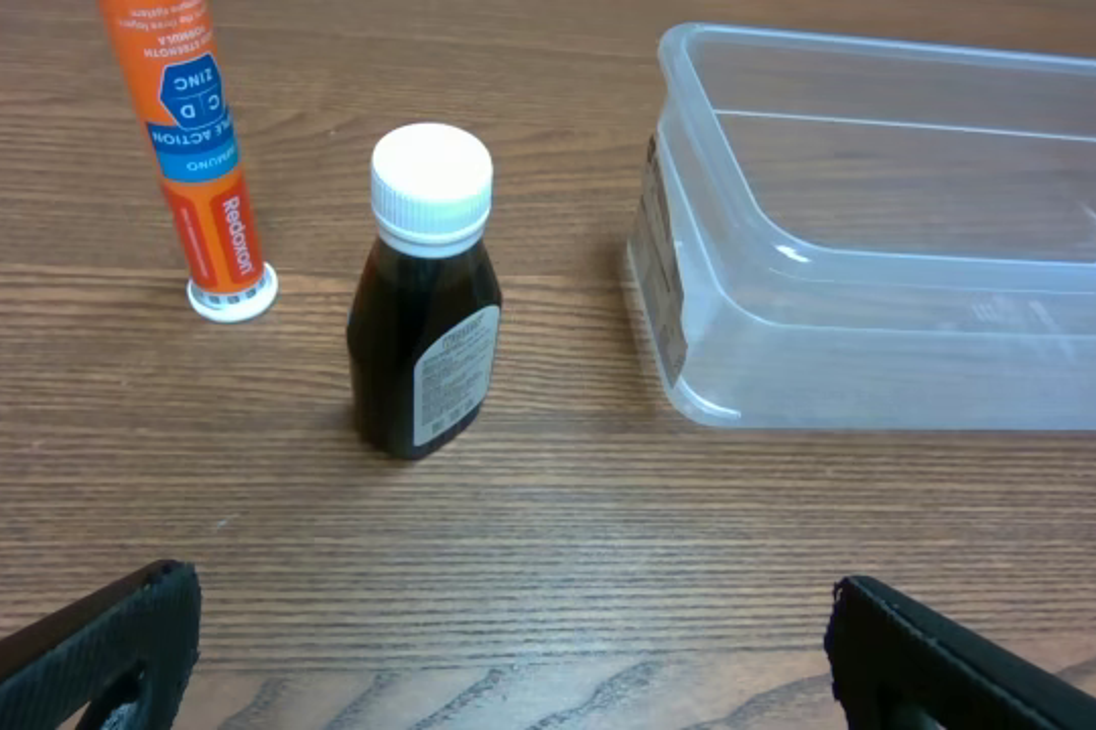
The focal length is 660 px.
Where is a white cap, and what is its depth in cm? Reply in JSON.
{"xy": [433, 187], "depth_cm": 15.3}
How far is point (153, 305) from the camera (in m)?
0.259
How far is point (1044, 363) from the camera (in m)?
0.232
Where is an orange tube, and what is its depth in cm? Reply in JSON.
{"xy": [195, 153], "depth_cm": 20.3}
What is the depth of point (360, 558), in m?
0.208
